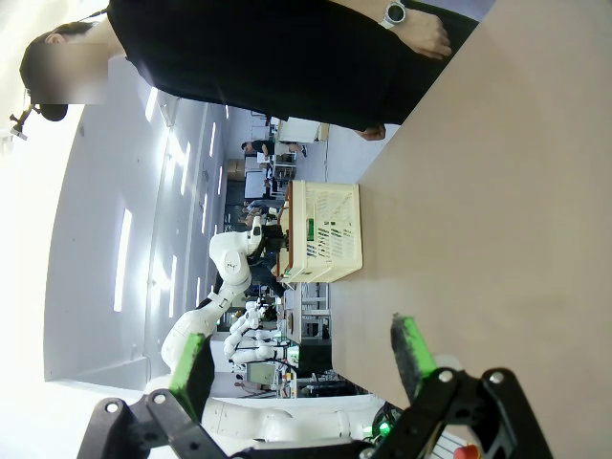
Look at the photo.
Checking: how far is the spot at pixel column 488, row 309 from my camera right now?
around 15.0 in

Could you estimate how much farther the spot at pixel column 446, row 128 is from the camera than the spot at pixel column 578, row 228?
around 10.0 in

Between the spot at pixel column 346, row 76 and the Shopping basket near column 330, row 234, which is at greater depth?
the Shopping basket near column 330, row 234

Under 20 in from the camera, the spot at pixel column 558, row 137? Answer yes or no.
yes

How far away from the viewer does the spot at pixel column 507, row 98 sit?
around 13.4 in

Depth of the spot at pixel column 261, row 102 from the viewer?
around 25.9 in

